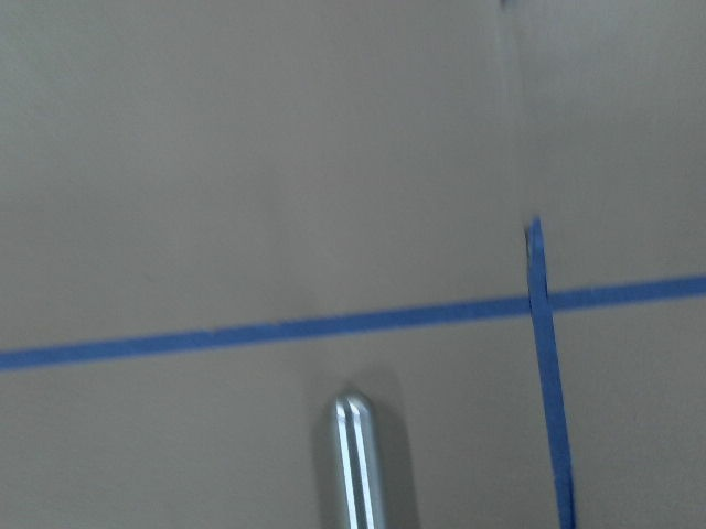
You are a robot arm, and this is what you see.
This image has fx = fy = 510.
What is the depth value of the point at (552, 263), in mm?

around 254 mm

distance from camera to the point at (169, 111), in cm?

around 26.6 cm

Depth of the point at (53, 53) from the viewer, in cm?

around 27.0 cm

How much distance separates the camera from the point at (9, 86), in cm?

around 27.1 cm

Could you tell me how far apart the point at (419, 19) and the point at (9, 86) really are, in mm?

around 219 mm

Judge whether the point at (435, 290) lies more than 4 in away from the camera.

yep

